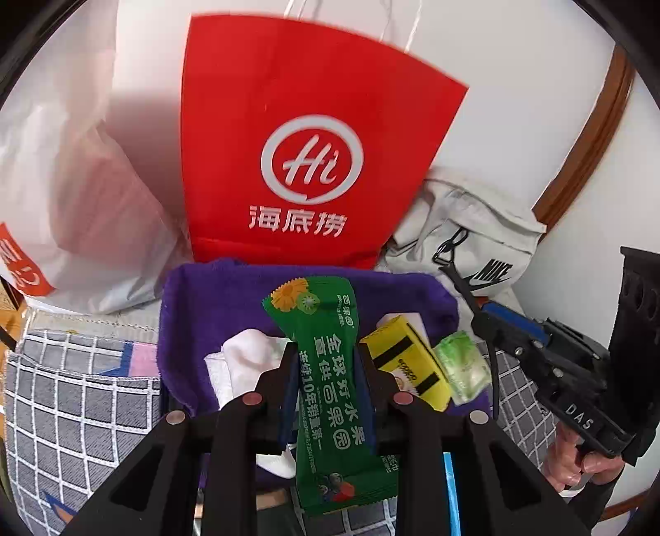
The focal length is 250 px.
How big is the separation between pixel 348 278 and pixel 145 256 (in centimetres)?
22.5

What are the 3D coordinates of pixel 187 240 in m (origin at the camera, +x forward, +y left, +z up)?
(0.273, 0.169, 0.056)

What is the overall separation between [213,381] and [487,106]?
50.8 centimetres

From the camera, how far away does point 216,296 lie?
25.0cm

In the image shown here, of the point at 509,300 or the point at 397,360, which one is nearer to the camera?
the point at 397,360

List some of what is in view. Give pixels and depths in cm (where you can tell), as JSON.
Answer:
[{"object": "white plastic bag", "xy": [74, 185]}, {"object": "green snack packet", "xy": [330, 383], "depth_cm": 11.1}, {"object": "red paper bag", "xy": [309, 136], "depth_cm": 17.2}, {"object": "white glove", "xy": [243, 363], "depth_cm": 17.1}, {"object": "small green packet", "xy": [462, 367], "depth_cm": 23.7}, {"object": "purple towel", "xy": [214, 297], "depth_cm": 24.9}]

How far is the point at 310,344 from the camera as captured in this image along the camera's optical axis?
11.7 cm

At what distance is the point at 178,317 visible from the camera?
0.692 feet

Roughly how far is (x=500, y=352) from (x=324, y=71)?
1.497 feet

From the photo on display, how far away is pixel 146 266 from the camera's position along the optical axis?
0.680ft

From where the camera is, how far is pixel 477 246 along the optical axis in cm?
30.8

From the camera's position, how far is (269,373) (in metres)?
0.096

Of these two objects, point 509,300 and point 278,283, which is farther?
point 509,300

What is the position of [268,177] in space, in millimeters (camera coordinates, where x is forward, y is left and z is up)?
(197, 48, 93)

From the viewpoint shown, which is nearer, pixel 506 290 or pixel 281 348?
pixel 281 348

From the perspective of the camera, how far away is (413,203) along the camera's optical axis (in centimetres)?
30.7

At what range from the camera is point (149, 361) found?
199 millimetres

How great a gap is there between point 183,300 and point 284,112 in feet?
0.638
